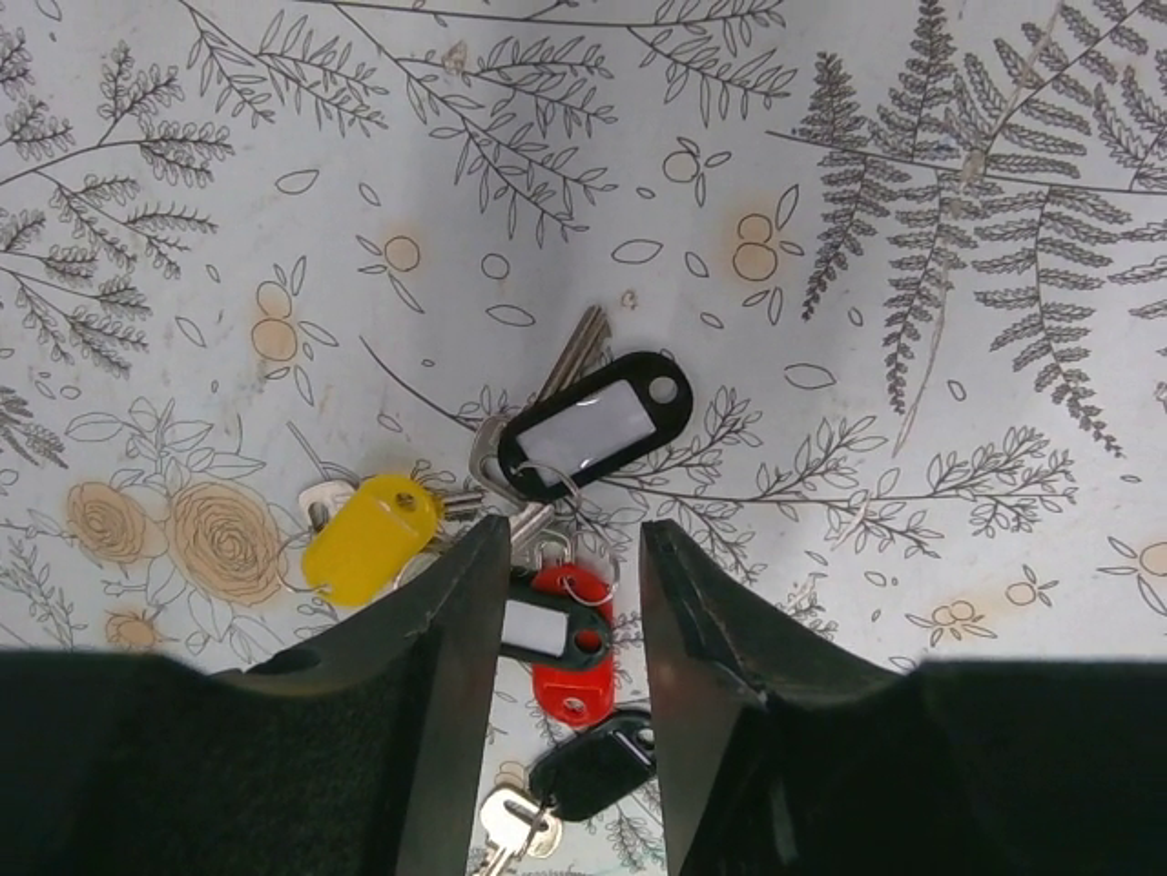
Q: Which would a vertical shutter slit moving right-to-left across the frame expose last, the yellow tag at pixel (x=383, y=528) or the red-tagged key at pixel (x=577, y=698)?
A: the yellow tag
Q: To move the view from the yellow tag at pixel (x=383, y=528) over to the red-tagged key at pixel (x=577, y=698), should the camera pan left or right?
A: right
